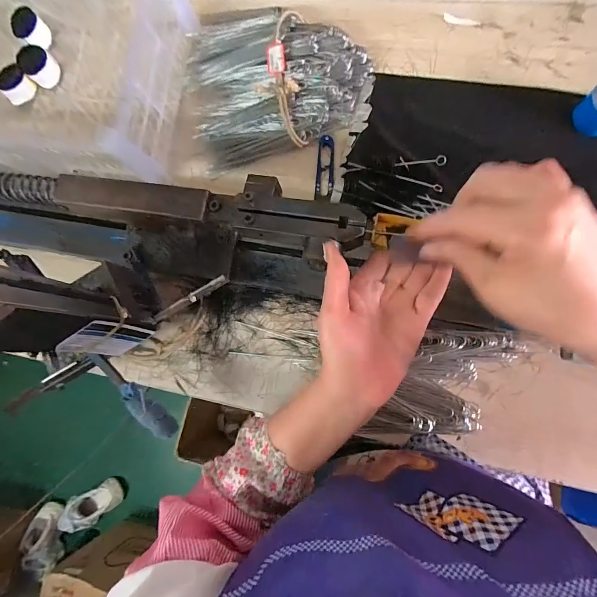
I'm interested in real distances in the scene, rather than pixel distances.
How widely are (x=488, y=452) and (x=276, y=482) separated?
264 mm

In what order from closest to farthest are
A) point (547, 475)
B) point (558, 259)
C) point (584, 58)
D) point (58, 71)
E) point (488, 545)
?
point (558, 259) < point (488, 545) < point (547, 475) < point (584, 58) < point (58, 71)

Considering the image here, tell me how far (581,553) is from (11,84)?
835 millimetres

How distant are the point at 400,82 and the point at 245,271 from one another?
1.095ft

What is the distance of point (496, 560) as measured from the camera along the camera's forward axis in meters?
0.184

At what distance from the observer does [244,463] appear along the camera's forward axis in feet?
0.949

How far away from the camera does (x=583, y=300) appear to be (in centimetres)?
16.3

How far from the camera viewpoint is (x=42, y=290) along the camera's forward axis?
0.275 m

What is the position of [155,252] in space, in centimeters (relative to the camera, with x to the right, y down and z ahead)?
(-18.3, -5.7, 44.0)

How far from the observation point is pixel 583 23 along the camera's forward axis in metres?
0.427

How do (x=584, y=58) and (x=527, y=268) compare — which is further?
(x=584, y=58)

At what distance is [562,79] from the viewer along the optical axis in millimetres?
420

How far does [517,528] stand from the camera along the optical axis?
20.3 cm

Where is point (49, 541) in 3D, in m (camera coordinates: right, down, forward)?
(-0.841, 0.825, 1.121)

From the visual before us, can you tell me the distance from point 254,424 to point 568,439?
351mm

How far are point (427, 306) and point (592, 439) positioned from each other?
0.272 metres

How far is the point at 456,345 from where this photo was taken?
386 millimetres

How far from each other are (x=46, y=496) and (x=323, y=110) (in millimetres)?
1346

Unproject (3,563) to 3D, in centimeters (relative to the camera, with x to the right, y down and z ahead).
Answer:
(-91.5, 82.6, 103.4)

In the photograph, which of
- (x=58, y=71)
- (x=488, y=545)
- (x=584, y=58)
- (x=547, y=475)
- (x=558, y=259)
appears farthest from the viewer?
(x=58, y=71)

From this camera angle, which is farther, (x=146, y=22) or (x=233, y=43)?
(x=233, y=43)

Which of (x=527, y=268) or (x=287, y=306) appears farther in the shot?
(x=287, y=306)

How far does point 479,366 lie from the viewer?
0.394 meters
